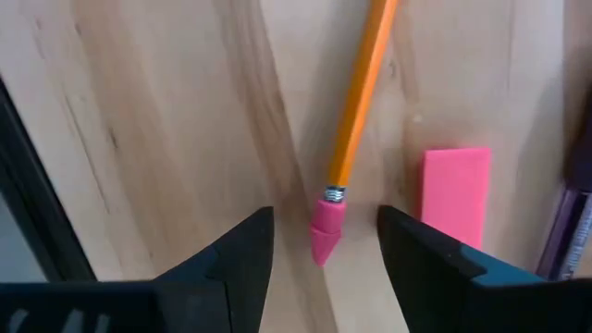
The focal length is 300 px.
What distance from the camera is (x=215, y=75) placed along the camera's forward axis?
9.9cm

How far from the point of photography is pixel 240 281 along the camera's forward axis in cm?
6.4

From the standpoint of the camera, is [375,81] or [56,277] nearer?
[375,81]

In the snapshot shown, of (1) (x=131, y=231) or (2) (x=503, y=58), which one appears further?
(1) (x=131, y=231)

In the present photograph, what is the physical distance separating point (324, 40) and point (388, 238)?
66 millimetres

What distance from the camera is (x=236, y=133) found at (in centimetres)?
10.4

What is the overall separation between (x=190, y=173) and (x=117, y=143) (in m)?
0.03

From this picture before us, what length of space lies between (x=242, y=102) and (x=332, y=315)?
0.09 meters

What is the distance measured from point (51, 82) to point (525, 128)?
161 mm

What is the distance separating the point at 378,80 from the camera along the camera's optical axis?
0.316 feet

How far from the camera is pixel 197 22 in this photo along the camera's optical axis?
94 mm

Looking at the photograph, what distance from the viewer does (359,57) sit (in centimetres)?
9.3

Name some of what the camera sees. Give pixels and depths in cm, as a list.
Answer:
- orange pencil (359, 97): 9.3 cm
- pink eraser (455, 192): 9.9 cm

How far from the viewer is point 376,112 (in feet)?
0.33

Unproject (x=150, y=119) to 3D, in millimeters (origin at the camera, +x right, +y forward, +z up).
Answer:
(-53, 104, 17)

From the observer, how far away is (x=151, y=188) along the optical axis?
0.11m

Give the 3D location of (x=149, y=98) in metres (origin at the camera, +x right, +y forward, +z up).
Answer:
(-0.052, 0.102, 0.024)
